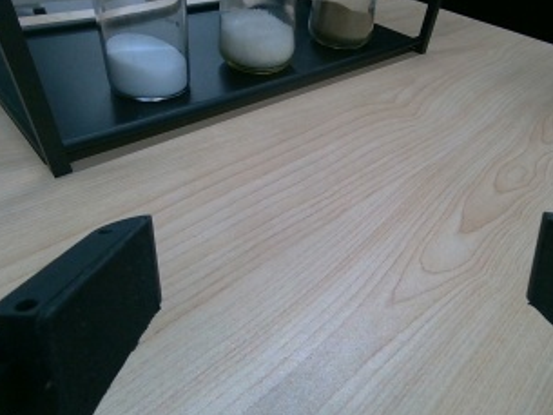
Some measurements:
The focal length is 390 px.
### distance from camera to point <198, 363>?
16.2 centimetres

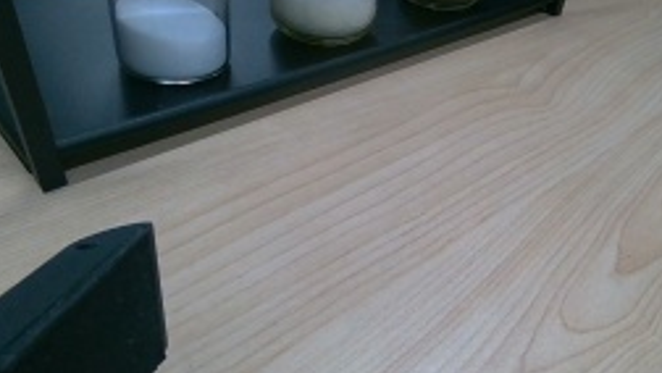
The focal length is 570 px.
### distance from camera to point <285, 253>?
23.3 centimetres

